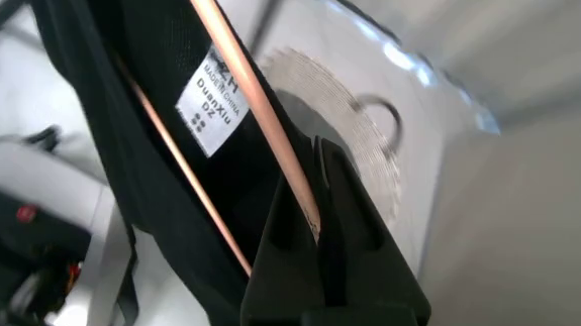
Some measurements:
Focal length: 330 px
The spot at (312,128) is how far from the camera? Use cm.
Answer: 92.2cm
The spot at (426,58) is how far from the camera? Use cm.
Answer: 144.2cm
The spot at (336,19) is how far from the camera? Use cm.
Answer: 138.5cm
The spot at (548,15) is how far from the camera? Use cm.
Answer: 108.7cm
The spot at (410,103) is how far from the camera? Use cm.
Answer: 142.8cm
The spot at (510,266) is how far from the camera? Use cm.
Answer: 97.0cm
